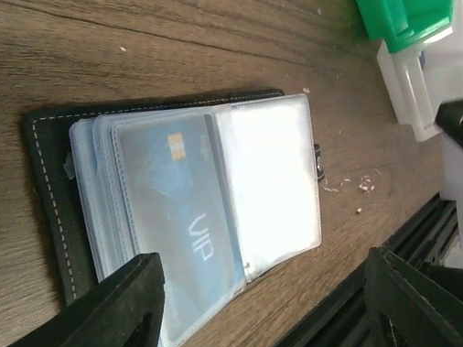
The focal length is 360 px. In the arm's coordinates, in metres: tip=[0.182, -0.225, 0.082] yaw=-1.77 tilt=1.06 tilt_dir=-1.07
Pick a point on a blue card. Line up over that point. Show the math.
Blue card: at (181, 212)
Where the gripper would land: (131, 254)
Offset right in the image ~ 0.024 m
Offset up in the image ~ 0.014 m
Image right, in the arm's axes = (cos(yaw), sin(yaw)) = (cos(-1.77), sin(-1.77)) = (-0.198, -0.980)
Image up, in the arm's axes = (-sin(yaw), cos(yaw)) = (0.980, -0.198)
Move = offset right * image right + offset up * image up = 0.024 * (-0.198, -0.980) + 0.014 * (0.980, -0.198) = (0.009, -0.026) m
Goal = tip + move = (0.182, -0.225) + (0.009, -0.026) = (0.191, -0.251) m
Length of the move = sqrt(0.009**2 + (-0.026)**2) = 0.028 m
Already lined up (within 0.02 m)? 0.028 >= 0.02, so no
